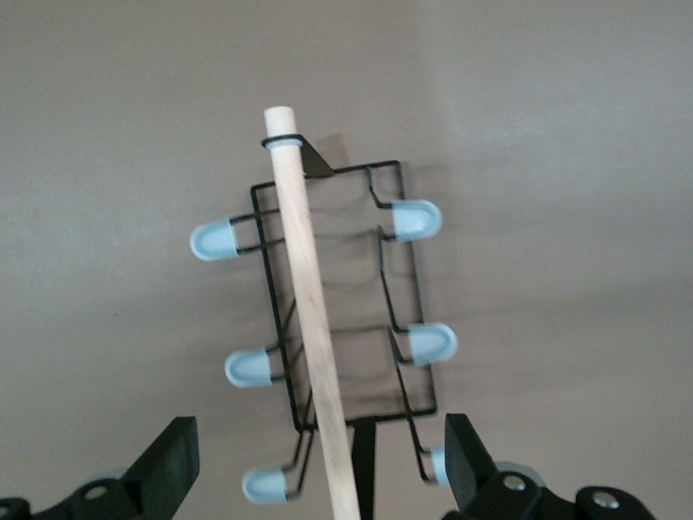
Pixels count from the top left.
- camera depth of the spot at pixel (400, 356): 36cm
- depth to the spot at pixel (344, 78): 35cm
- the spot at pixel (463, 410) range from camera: 38cm
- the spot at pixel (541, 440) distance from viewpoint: 38cm
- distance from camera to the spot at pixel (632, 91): 34cm
